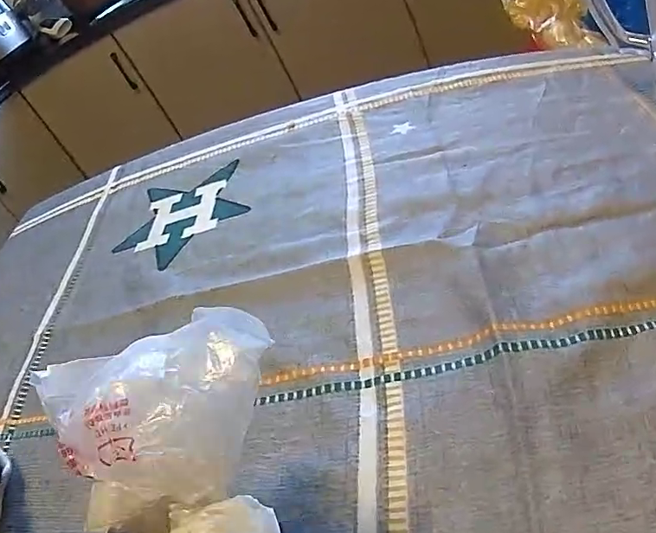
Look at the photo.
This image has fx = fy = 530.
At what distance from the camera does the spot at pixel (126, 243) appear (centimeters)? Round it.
That's 35 cm.

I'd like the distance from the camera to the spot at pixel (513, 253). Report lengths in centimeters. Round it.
It's about 23 cm away.

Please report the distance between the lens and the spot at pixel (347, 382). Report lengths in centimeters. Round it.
20 cm, roughly.

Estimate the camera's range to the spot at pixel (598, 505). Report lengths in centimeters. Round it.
14 cm.

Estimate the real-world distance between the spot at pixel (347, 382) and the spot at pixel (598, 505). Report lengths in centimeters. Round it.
Around 11 cm, point to point.

